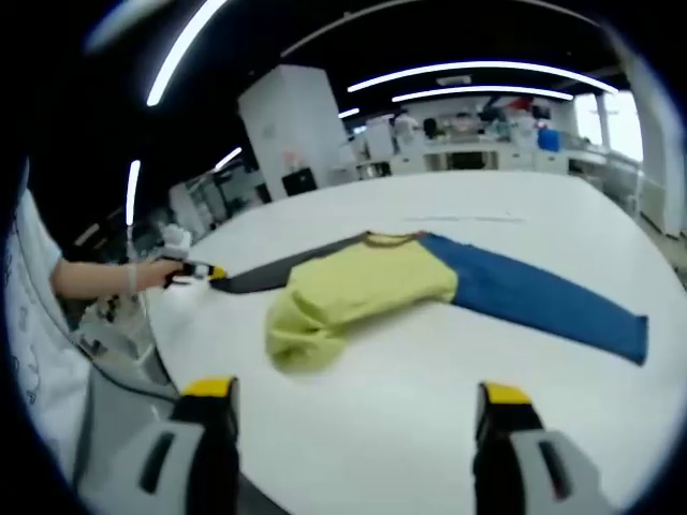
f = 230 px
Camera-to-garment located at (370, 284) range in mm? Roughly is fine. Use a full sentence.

The garment located at (370, 284) sits 317mm from the camera.

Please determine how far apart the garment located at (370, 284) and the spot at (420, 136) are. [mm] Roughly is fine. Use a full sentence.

The vector from the garment located at (370, 284) to the spot at (420, 136) has a length of 2500mm.

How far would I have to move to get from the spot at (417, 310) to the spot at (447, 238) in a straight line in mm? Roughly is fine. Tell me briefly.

Straight-line distance, the spot at (417, 310) to the spot at (447, 238): 196mm.

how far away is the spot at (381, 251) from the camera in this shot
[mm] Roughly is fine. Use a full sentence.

Looking through the camera, the spot at (381, 251) is about 423mm away.

